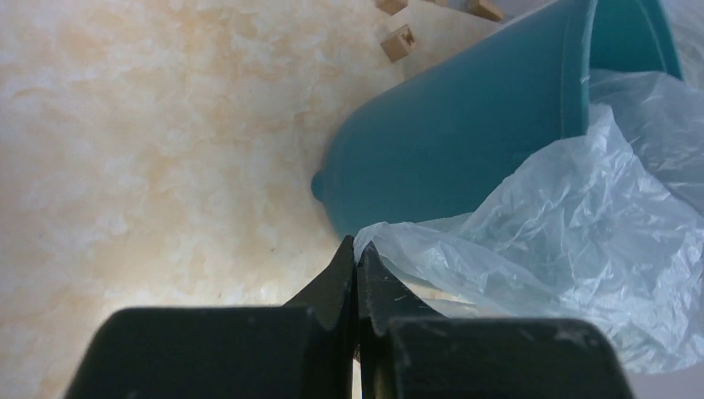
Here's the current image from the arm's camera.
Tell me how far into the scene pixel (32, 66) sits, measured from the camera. 252 millimeters
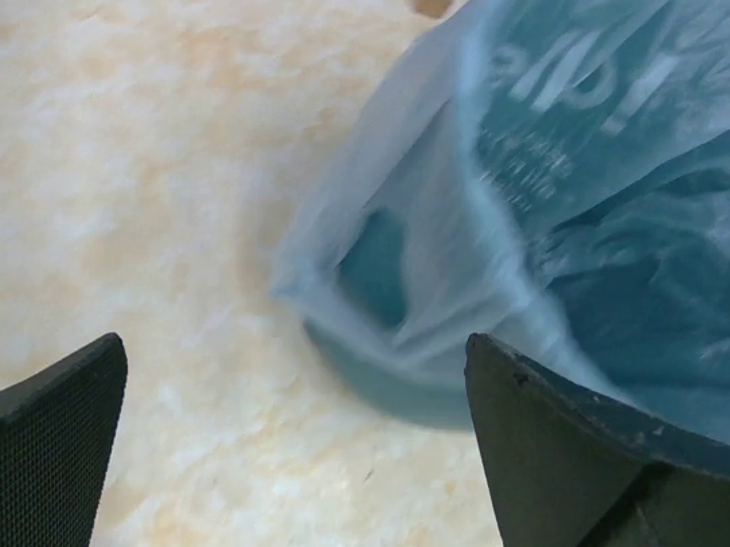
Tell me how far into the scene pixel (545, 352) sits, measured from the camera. 212 millimeters
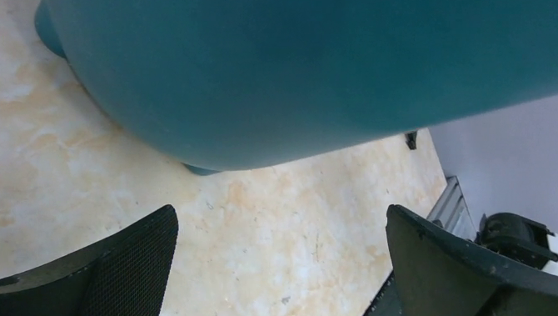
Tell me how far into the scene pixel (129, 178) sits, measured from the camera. 224 millimeters
